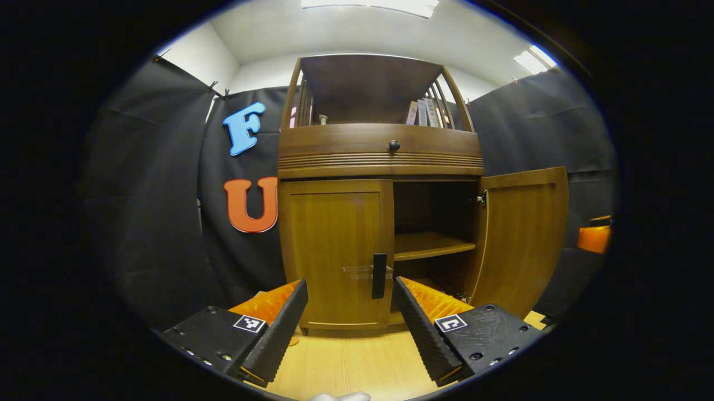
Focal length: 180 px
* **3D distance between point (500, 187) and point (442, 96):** 45 cm.
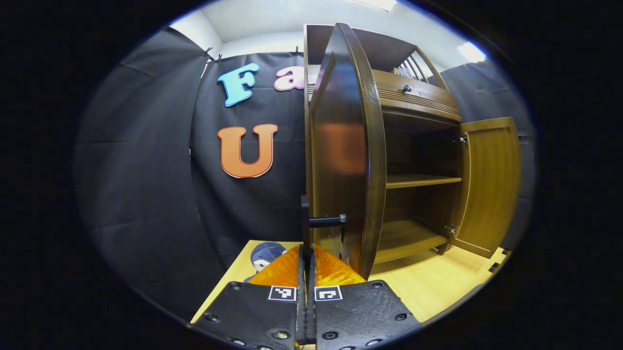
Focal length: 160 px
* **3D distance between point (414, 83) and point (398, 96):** 11 cm.
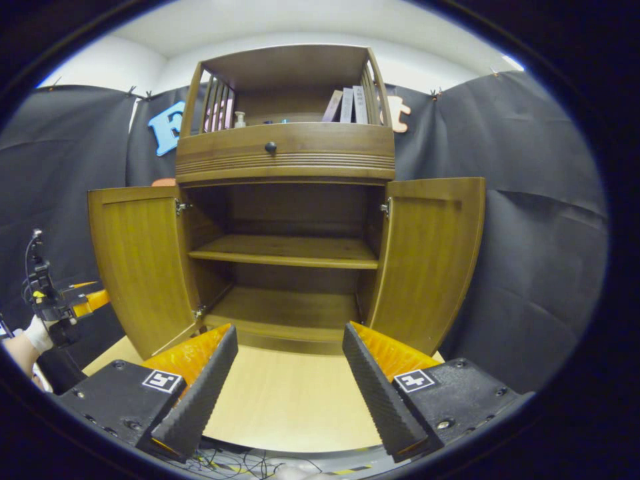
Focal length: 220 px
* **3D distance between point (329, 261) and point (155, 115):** 130 cm.
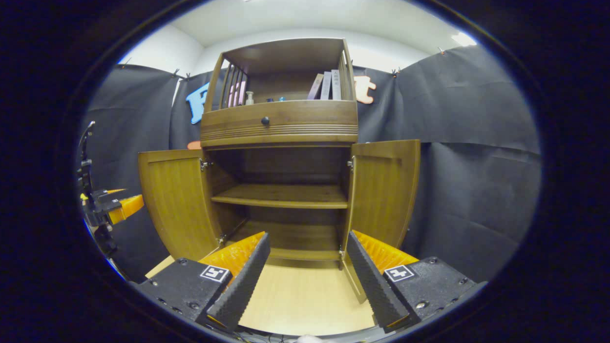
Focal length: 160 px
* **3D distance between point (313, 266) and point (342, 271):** 13 cm.
